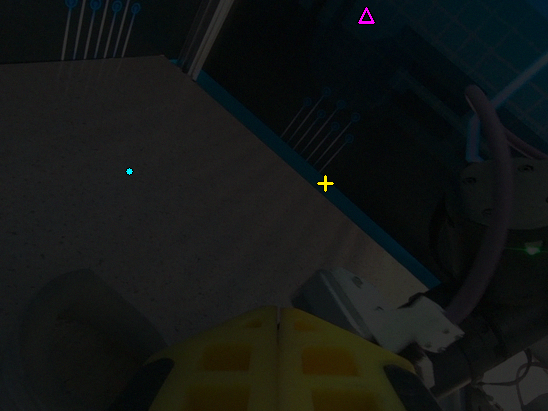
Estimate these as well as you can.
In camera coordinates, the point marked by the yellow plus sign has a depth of 27.7 inches.
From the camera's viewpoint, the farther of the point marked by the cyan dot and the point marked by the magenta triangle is the point marked by the magenta triangle.
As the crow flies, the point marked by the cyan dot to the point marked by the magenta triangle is 18.1 inches.
